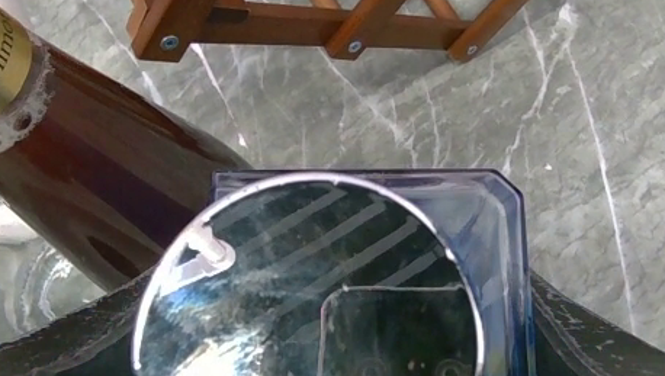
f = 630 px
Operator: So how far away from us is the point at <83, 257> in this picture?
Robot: ~7.6 inches
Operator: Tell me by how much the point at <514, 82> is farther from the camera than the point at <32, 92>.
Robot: ~10.3 inches
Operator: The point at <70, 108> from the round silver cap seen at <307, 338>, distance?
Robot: ~3.6 inches
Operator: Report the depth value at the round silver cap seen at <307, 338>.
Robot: ~3.7 inches
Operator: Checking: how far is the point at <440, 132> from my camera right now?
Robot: ~15.7 inches
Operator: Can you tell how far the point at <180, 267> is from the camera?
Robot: ~3.8 inches
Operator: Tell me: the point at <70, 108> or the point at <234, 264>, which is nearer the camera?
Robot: the point at <234, 264>
